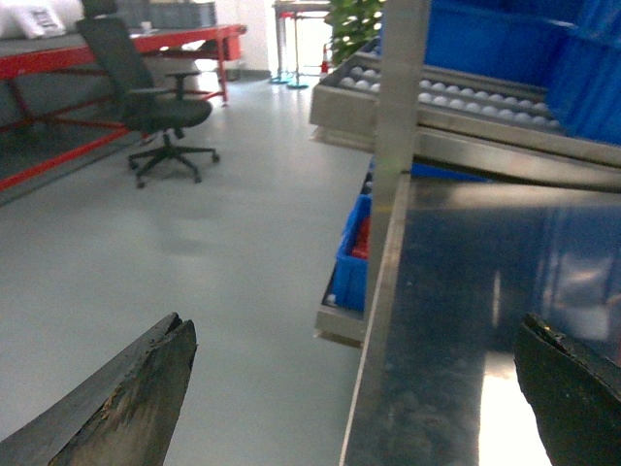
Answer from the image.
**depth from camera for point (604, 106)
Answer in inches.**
26.3 in

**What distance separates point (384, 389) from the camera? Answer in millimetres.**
317 mm

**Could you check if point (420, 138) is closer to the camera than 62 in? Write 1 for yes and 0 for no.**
1

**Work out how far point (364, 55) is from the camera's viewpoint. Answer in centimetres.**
109.4 cm

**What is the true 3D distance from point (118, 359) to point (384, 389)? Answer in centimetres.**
27.3 cm

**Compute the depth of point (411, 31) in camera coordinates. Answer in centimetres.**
56.6 cm

